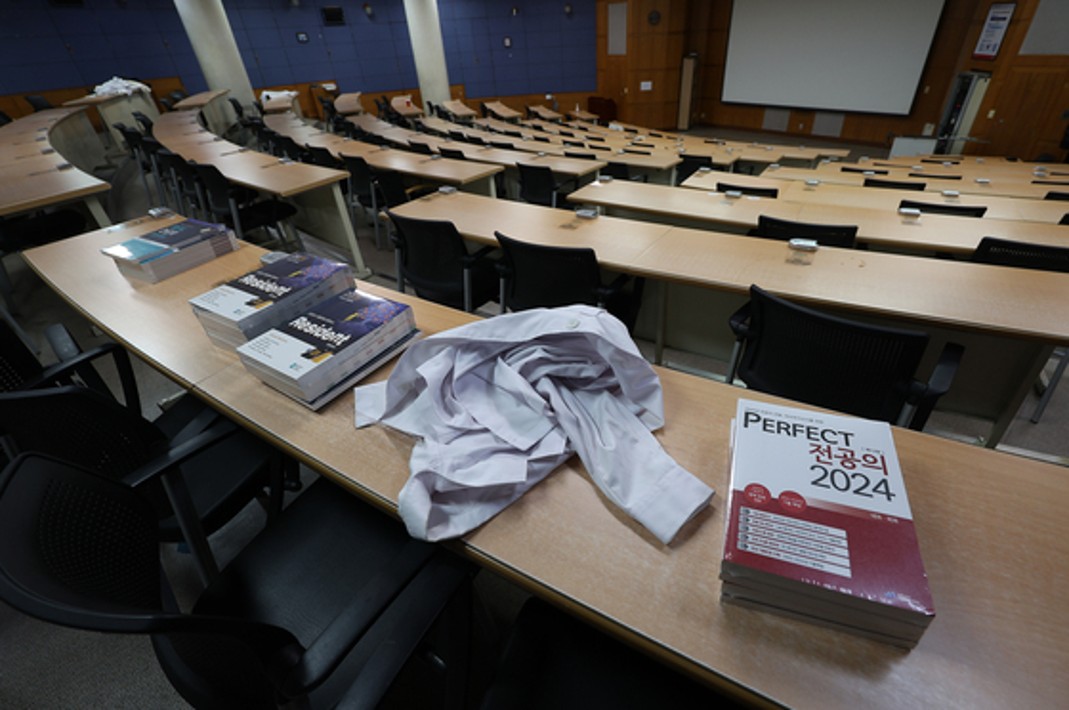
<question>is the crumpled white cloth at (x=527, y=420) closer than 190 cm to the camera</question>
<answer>Yes</answer>
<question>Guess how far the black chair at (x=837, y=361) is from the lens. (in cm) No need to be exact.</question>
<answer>115</answer>
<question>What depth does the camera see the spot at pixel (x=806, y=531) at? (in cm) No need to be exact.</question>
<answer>64</answer>
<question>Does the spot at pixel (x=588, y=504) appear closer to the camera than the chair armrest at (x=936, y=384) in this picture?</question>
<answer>Yes</answer>
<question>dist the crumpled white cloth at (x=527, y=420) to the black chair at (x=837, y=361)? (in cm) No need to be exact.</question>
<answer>71</answer>
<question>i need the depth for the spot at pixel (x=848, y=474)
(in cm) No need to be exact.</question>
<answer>69</answer>
